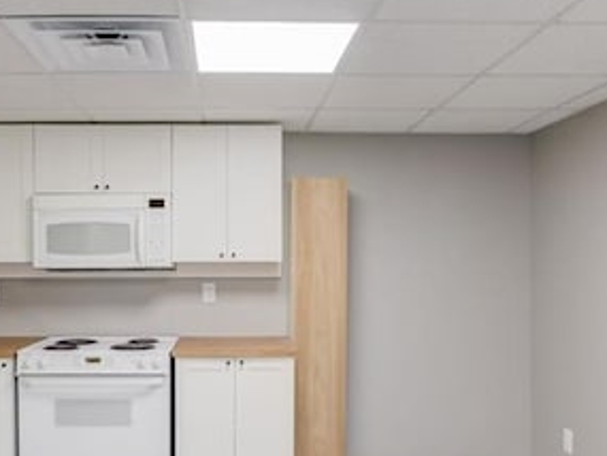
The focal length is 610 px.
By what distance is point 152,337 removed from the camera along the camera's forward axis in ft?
12.5

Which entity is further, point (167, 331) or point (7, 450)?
point (167, 331)

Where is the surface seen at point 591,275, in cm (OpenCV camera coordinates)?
(157, 29, 370)

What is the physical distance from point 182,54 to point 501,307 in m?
2.83

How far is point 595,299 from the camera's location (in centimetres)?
365

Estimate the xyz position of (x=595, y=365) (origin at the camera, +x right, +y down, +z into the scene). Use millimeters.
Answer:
(1579, 780, 3612)

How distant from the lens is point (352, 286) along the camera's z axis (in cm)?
415

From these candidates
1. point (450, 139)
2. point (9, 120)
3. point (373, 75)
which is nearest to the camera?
point (373, 75)

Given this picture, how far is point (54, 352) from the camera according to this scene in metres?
3.19

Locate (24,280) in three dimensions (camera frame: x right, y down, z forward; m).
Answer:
(-1.84, 0.34, 3.79)

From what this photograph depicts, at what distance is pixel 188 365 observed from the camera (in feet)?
10.9

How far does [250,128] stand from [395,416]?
2106mm

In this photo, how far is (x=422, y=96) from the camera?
3.30 metres

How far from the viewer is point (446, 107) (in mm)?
3536

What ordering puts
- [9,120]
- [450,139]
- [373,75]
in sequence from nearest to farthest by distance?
[373,75]
[9,120]
[450,139]

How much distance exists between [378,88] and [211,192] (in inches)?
46.2

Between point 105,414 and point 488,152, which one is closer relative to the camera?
point 105,414

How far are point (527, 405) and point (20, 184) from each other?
3.58 m

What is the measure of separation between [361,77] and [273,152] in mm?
974

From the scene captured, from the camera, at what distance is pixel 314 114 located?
11.8 ft

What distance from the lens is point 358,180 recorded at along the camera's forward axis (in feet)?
13.8

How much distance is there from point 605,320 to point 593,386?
39 centimetres

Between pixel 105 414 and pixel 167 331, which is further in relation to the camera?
pixel 167 331
